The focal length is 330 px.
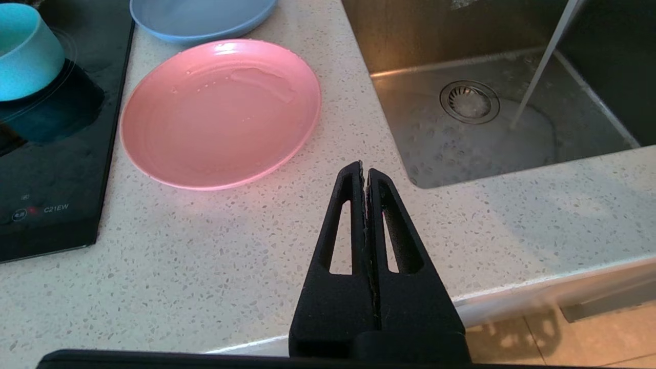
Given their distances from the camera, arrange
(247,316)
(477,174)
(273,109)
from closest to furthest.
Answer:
(247,316)
(273,109)
(477,174)

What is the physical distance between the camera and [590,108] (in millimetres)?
636

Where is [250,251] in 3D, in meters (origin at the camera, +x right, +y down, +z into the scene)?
(-0.068, 0.052, 0.282)

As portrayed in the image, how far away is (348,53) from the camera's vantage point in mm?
409

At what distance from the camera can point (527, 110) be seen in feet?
2.133

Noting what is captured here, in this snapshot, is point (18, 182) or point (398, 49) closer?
point (18, 182)

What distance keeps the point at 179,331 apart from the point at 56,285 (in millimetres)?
118

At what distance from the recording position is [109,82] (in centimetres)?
39.5

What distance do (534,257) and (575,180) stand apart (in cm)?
9.1

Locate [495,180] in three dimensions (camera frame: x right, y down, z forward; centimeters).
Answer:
(15.3, -0.9, 30.6)

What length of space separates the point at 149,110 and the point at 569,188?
0.420 meters

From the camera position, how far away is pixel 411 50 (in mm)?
678

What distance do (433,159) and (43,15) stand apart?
0.634 meters

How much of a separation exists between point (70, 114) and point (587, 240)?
1.755ft

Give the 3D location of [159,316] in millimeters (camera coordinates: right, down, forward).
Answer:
(-133, 99, 257)

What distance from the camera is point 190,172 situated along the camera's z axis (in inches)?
12.58

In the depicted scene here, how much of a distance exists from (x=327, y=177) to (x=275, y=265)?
0.312 feet

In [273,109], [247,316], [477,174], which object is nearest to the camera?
[247,316]

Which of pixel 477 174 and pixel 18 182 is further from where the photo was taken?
pixel 477 174

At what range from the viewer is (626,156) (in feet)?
1.015

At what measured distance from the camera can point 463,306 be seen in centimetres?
27.1

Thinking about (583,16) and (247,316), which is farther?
(583,16)

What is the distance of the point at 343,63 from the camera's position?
400mm
